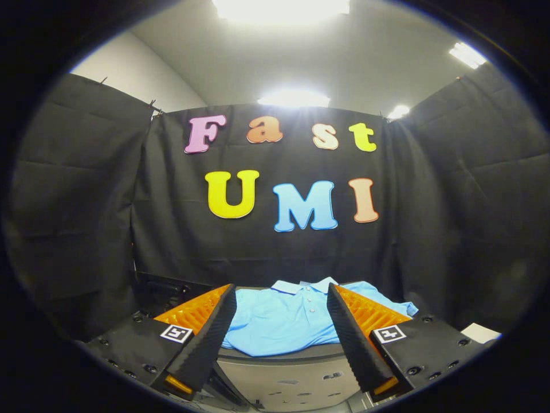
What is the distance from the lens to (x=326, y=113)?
3.765ft

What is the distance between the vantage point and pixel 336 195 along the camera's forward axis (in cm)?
101.5

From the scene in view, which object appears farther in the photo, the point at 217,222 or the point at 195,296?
the point at 217,222

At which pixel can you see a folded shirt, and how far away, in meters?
(282,321), 0.287 meters

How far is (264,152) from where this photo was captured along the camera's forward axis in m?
1.10

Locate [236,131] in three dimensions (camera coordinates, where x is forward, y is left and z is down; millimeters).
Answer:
(1118, 257, -559)

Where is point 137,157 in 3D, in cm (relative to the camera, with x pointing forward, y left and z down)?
(93.3, 89.9, -37.3)

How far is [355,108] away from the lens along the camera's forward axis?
2.36 m

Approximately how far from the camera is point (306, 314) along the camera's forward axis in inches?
12.08

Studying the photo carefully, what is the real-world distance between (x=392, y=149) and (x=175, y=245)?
5.024 ft

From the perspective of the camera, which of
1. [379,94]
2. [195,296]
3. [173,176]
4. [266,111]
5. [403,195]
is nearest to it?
[195,296]

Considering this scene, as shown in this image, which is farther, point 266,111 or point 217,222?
point 266,111

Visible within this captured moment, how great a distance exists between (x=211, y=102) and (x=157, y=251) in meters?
2.69

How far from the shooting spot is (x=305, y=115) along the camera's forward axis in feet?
3.75

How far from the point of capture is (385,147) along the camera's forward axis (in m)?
1.05

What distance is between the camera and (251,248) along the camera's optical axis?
1012mm

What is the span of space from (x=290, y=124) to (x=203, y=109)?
0.66m

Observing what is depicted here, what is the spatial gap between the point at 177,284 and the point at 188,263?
21.04 inches
